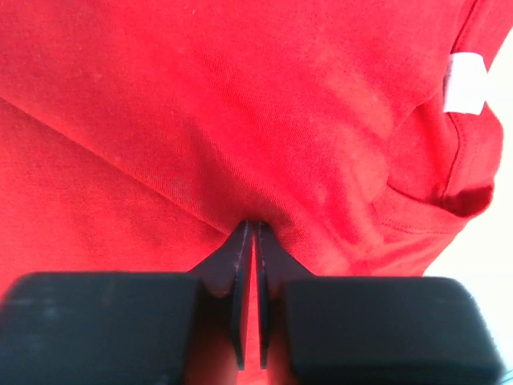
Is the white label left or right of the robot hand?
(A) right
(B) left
(A) right
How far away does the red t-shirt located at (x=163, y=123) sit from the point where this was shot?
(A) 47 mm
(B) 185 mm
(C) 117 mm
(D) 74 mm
(C) 117 mm
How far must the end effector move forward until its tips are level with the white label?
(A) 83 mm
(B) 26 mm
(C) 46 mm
(C) 46 mm
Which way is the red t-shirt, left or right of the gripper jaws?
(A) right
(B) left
(B) left
